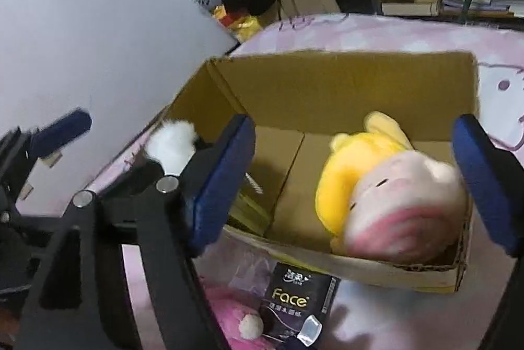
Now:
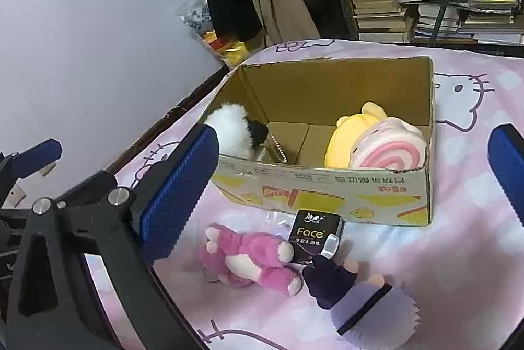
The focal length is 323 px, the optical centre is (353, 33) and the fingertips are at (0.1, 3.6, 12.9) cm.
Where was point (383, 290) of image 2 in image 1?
out of view
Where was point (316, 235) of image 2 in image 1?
[297, 303]
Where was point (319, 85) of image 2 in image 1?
[314, 83]
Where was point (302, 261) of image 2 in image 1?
[276, 335]
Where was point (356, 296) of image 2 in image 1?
out of view
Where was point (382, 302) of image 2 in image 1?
out of view
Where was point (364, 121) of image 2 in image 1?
[372, 145]
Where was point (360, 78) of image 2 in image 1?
[368, 77]
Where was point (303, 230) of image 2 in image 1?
[281, 293]
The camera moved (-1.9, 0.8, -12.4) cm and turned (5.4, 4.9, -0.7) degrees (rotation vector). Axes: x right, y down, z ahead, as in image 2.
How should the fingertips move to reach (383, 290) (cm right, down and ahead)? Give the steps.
In image 1: out of view, so can't triangulate
Depth ~ 19.3 cm
Right of the camera ~ 2.4 cm
Down from the camera ~ 20.0 cm
Offset = (right, down, depth) - fingertips = (2.4, 20.0, 19.3) - (0.1, 3.6, 12.9) = (2.3, 16.4, 6.4) cm
Would closing now pinch that exact spot? no
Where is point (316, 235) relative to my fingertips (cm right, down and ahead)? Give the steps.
In image 1: (297, 303)
Lens distortion: too large to triangulate
Depth ~ 26.6 cm
Right of the camera ~ -3.6 cm
Down from the camera ~ 19.4 cm
Offset = (right, down, depth) - fingertips = (-3.6, 19.4, 26.6) - (0.1, 3.6, 12.9) = (-3.7, 15.8, 13.7) cm
Would closing now pinch that exact spot? no
